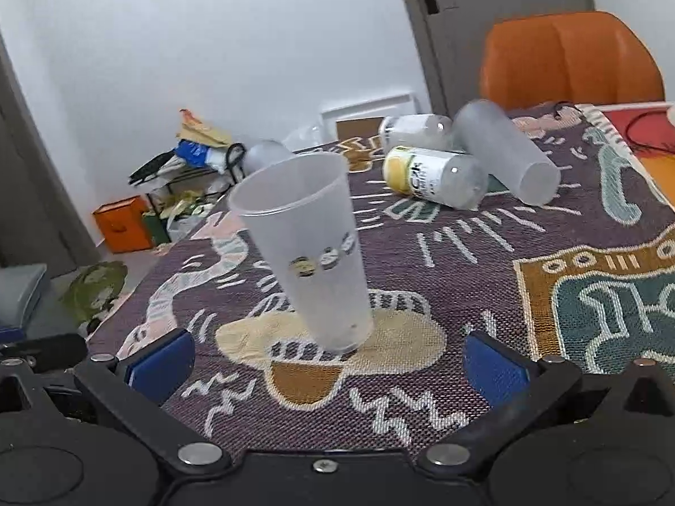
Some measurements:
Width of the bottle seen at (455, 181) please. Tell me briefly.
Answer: Something like 0.058 m.
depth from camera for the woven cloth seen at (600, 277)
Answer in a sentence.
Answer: It's about 0.301 m away.
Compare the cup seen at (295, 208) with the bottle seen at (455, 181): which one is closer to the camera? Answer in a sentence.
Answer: I'd say the cup.
